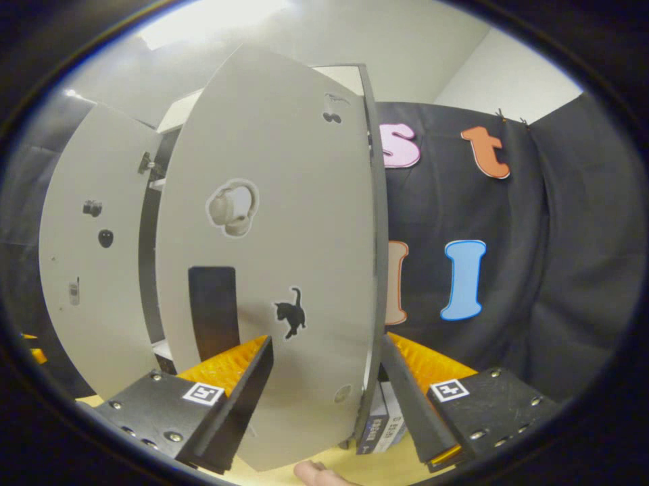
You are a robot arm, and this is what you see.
Would the spot at 507,221 be more than 1 metre from the camera in this shot? (Y/N)

N.

How far is the spot at 461,381 from where the picture was taken?

Roughly 0.062 metres.

What depth would a depth sensor at the camera report for the spot at 343,307?

Roughly 0.257 metres.

Guess how far the spot at 428,314 is from the lens.

Roughly 0.636 metres.

I'd like to know which is nearer the camera: the spot at 319,229 or the spot at 374,363.

The spot at 319,229.

How far does the camera sit from the spot at 466,270?

Roughly 0.611 metres.

Not the pixel distance, the real one: how far is the spot at 466,270 from the spot at 343,307?

Roughly 0.579 metres.

Taking depth into account, what's the distance between the spot at 461,381 and the spot at 428,314?

Roughly 0.676 metres.

